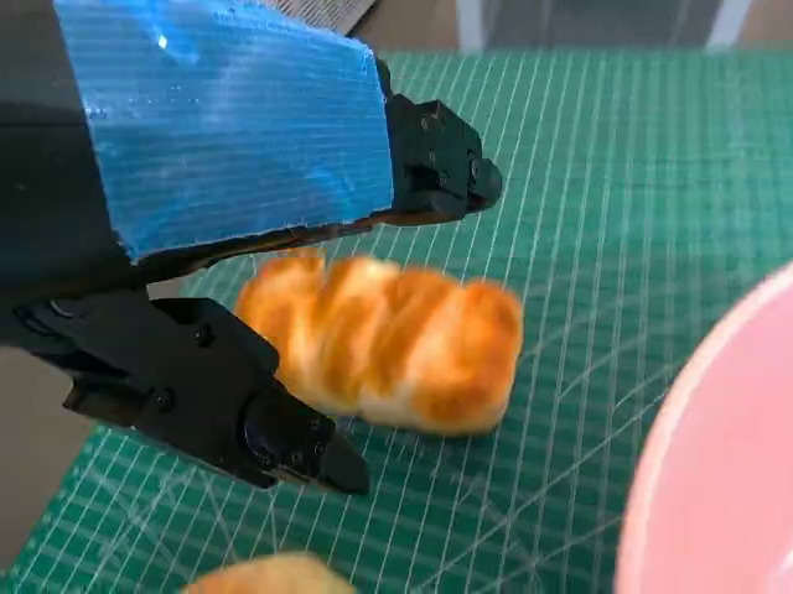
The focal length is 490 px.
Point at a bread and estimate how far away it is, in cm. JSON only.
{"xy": [384, 343], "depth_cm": 16.3}
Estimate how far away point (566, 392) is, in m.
0.18
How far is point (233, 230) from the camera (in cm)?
6.5
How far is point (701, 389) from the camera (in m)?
0.09
